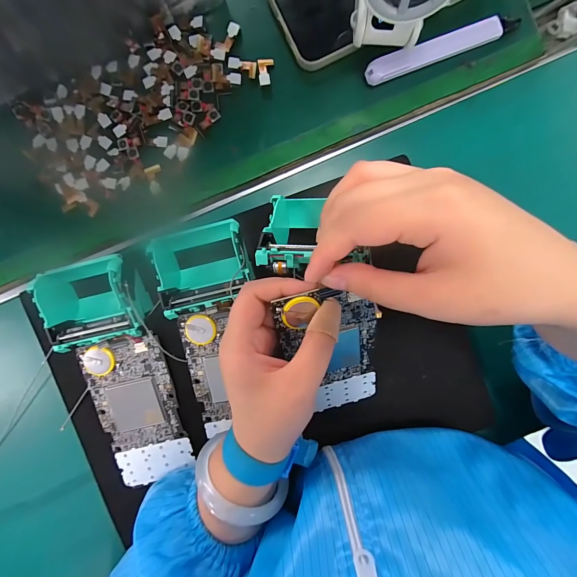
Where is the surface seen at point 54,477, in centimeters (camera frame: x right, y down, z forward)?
(-40.6, 32.7, 53.0)

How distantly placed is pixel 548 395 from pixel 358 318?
0.506 feet

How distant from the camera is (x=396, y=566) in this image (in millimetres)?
162

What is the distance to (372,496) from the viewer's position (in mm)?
190

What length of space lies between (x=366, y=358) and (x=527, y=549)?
130 mm

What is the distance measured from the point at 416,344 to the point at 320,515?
0.504 ft

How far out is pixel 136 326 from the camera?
226 mm

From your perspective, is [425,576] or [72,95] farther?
[72,95]

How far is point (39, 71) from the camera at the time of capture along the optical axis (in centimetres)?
24.0

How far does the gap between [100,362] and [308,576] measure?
8.04 inches

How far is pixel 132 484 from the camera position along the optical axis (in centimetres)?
26.2

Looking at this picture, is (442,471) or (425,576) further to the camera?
(442,471)

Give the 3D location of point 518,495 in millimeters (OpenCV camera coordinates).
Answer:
(136, 122, 180)

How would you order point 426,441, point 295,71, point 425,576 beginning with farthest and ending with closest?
point 295,71
point 426,441
point 425,576

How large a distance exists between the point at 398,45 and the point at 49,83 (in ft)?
0.89

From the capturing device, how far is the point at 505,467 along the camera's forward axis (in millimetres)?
193

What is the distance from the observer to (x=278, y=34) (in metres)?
0.24

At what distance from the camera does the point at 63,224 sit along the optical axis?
0.25 meters

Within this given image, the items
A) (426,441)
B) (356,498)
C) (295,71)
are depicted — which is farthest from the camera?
(295,71)

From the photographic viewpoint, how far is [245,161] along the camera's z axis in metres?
0.25

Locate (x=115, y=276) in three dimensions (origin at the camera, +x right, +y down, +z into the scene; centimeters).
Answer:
(-12.3, -0.9, 21.6)

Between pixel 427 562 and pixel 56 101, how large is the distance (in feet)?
1.30

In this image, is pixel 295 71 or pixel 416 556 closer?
pixel 416 556
